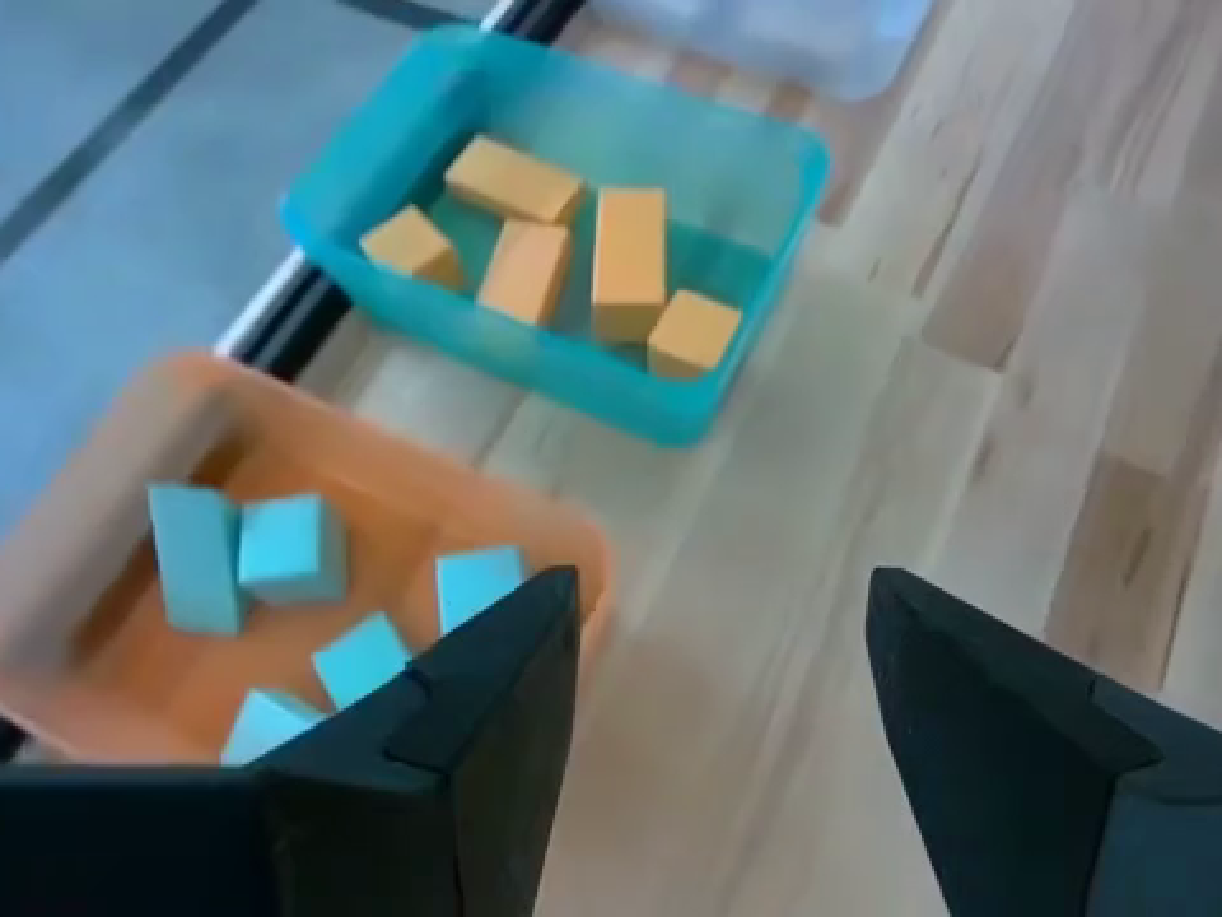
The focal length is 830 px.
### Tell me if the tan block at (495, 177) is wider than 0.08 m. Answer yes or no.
No

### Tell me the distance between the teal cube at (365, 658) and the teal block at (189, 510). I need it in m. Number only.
0.082

